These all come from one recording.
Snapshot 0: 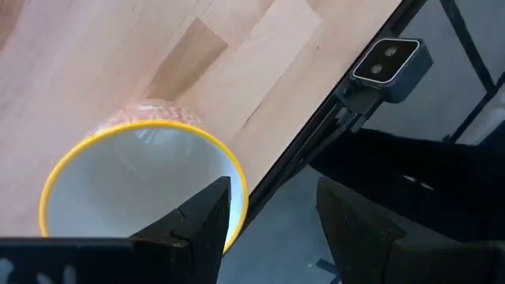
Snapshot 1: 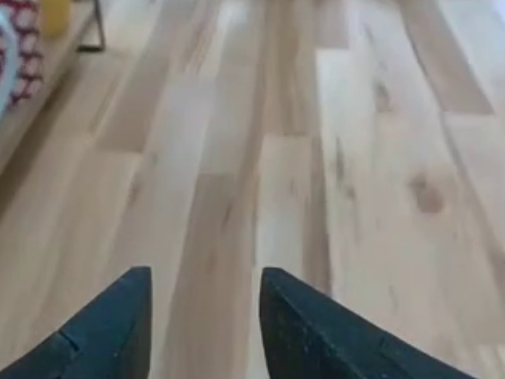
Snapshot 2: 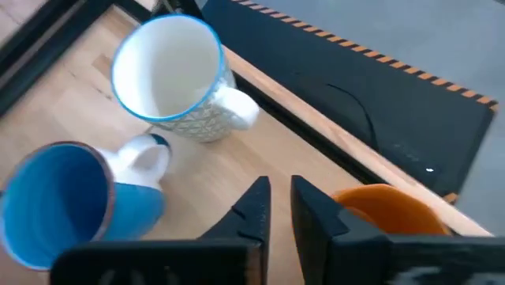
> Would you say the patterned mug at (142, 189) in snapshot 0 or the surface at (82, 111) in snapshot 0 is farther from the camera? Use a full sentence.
Of the patterned mug at (142, 189) in snapshot 0 and the surface at (82, 111) in snapshot 0, the one farther from the camera is the patterned mug at (142, 189) in snapshot 0.
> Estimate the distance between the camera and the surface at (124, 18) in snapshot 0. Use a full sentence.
From the lens, the surface at (124, 18) in snapshot 0 is about 17.2 centimetres away.
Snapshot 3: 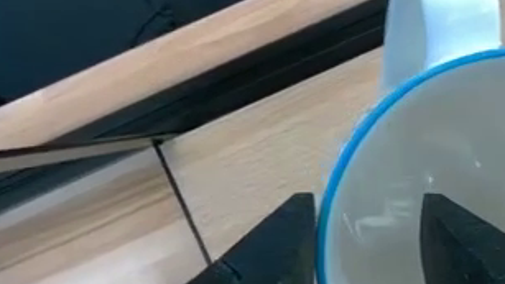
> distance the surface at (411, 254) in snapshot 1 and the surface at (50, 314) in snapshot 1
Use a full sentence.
The Euclidean distance from the surface at (411, 254) in snapshot 1 to the surface at (50, 314) in snapshot 1 measures 21.1 centimetres.
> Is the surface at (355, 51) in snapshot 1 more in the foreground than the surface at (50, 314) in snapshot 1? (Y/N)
N
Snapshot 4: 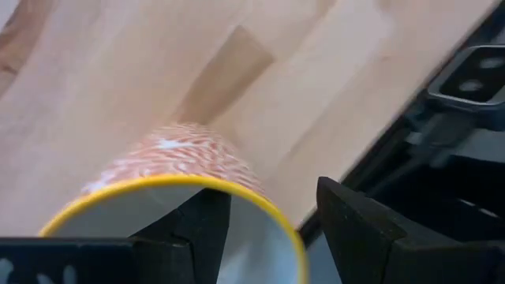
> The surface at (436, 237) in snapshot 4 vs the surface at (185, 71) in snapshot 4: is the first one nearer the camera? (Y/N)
Y
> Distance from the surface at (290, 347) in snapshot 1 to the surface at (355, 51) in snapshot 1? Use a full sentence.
The estimated distance from the surface at (290, 347) in snapshot 1 to the surface at (355, 51) in snapshot 1 is 45.5 centimetres.
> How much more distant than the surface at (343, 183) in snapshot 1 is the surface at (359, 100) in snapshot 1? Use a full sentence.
Depth-wise, the surface at (359, 100) in snapshot 1 exceeds the surface at (343, 183) in snapshot 1 by 7.9 centimetres.
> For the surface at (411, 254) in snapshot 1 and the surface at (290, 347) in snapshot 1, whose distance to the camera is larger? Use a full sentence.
Measured from the camera, the farther of the surface at (411, 254) in snapshot 1 and the surface at (290, 347) in snapshot 1 is the surface at (411, 254) in snapshot 1.
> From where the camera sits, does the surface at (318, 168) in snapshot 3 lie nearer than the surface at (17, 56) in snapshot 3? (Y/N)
Y
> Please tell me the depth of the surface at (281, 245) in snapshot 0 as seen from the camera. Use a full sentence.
Relative to the camera, the surface at (281, 245) in snapshot 0 sits at a depth of 29.0 centimetres.
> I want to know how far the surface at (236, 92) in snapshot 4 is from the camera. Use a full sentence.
The surface at (236, 92) in snapshot 4 has a depth from the camera of 16.7 centimetres.
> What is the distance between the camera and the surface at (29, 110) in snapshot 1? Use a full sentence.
The camera is separated from the surface at (29, 110) in snapshot 1 by 34.0 centimetres.
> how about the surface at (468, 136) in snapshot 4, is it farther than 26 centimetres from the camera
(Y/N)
N
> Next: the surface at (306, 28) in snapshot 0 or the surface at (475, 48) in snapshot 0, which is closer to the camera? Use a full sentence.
Comparing the surface at (306, 28) in snapshot 0 with the surface at (475, 48) in snapshot 0, the nearer to the camera is the surface at (306, 28) in snapshot 0.
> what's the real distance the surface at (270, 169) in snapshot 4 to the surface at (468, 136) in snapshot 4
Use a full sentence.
The surface at (270, 169) in snapshot 4 and the surface at (468, 136) in snapshot 4 are 13.0 centimetres apart.
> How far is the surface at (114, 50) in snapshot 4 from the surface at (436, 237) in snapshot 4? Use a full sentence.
The surface at (114, 50) in snapshot 4 and the surface at (436, 237) in snapshot 4 sit about 16.9 centimetres from each other.
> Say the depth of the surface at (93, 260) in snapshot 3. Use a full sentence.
From where the picture was taken, the surface at (93, 260) in snapshot 3 is about 26.7 centimetres away.
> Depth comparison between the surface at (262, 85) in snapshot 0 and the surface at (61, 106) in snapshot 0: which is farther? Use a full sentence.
Looking at the surface at (262, 85) in snapshot 0 and the surface at (61, 106) in snapshot 0, the one further back is the surface at (262, 85) in snapshot 0.
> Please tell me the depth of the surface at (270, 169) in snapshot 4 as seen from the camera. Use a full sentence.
The camera is separated from the surface at (270, 169) in snapshot 4 by 19.0 centimetres.
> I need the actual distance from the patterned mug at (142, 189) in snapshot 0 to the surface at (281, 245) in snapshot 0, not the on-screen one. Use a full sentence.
The real-world distance between the patterned mug at (142, 189) in snapshot 0 and the surface at (281, 245) in snapshot 0 is approximately 16.6 centimetres.
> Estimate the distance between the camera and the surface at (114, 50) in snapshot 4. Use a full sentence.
The estimated depth of the surface at (114, 50) in snapshot 4 from the camera is 14.6 centimetres.
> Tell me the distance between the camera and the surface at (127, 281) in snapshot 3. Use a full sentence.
The camera is separated from the surface at (127, 281) in snapshot 3 by 26.5 centimetres.
